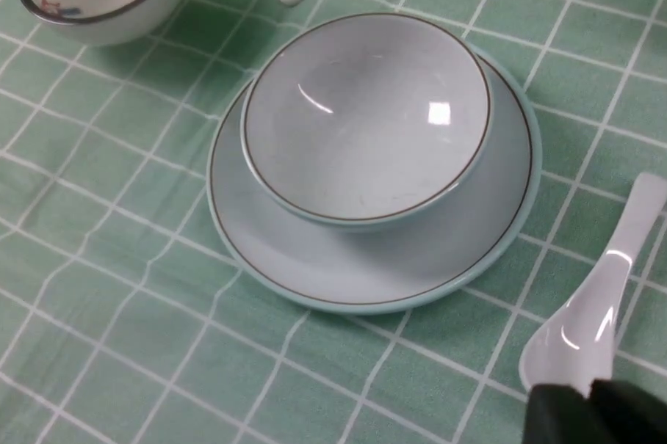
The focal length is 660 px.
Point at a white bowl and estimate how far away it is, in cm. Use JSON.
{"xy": [369, 102], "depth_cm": 37.7}
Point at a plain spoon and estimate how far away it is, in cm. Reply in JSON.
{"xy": [568, 348], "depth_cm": 32.2}
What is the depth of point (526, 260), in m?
0.348
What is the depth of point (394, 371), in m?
0.335
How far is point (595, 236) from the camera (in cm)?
34.7
